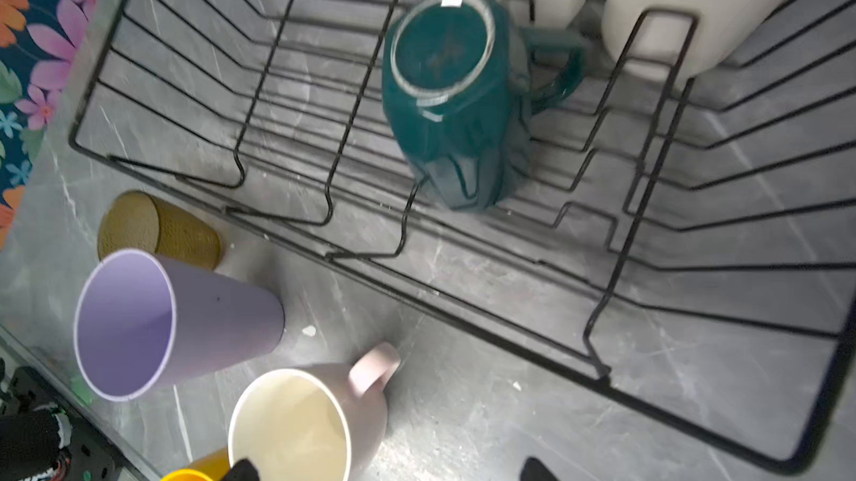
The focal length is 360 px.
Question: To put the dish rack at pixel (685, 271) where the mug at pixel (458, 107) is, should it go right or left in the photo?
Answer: left

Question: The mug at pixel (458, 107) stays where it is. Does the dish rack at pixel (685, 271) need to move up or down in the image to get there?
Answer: up

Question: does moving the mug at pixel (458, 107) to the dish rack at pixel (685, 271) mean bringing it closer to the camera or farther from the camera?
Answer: farther

